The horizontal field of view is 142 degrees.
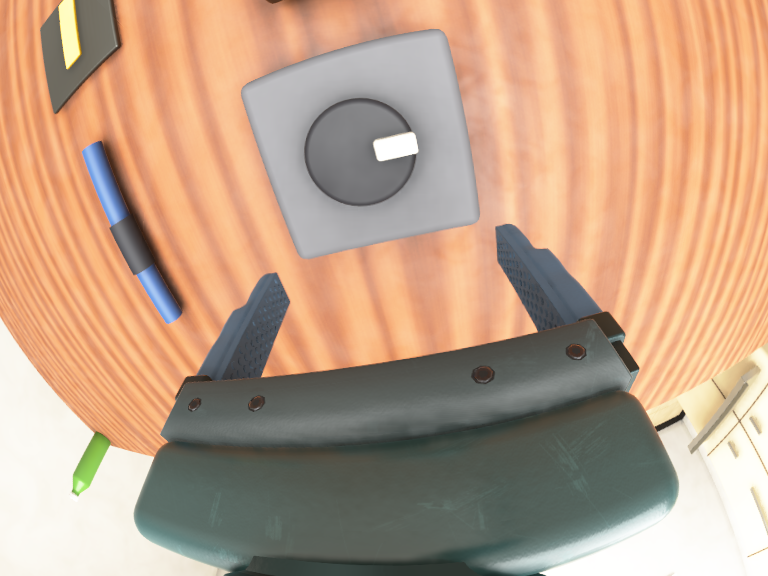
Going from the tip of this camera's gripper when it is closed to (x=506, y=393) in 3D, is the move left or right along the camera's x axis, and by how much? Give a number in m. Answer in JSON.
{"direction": "right", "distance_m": 0.022}

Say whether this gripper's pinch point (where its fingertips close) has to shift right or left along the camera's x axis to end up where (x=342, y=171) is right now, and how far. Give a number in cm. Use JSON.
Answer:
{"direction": "left", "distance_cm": 2.5}

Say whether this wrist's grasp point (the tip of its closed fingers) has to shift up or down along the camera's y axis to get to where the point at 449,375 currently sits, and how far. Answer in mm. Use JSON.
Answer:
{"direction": "down", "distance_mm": 29}

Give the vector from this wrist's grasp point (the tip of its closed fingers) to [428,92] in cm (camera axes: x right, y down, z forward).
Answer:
(2.6, -10.8, 1.0)

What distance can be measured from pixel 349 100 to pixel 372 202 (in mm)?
62

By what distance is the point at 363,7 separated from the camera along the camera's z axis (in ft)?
0.540

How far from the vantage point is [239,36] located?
0.564 ft

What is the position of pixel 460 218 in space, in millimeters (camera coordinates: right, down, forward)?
(53, -48, 207)

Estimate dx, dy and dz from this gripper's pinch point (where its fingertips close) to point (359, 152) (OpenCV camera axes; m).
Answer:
(-0.015, -0.066, 0.012)

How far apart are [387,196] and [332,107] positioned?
62mm

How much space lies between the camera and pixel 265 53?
183 mm

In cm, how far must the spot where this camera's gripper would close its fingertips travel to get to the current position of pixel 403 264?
13.4

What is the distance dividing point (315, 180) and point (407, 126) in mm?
62

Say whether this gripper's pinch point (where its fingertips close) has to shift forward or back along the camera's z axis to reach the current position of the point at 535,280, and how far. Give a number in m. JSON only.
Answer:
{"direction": "back", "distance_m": 0.053}

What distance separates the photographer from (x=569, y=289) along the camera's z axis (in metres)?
0.089

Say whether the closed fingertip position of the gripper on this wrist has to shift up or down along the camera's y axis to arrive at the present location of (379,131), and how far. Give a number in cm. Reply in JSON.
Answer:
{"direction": "up", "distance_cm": 7.6}

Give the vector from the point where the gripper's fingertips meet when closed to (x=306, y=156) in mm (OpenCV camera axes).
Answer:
(-46, -65, 14)

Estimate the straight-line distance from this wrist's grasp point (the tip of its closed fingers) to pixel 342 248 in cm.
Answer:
7.9

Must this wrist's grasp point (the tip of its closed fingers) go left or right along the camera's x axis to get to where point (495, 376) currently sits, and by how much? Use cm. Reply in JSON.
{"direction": "right", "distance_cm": 2.1}

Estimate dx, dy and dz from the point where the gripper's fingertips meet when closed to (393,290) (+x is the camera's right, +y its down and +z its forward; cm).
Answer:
(0.8, 1.4, 14.8)
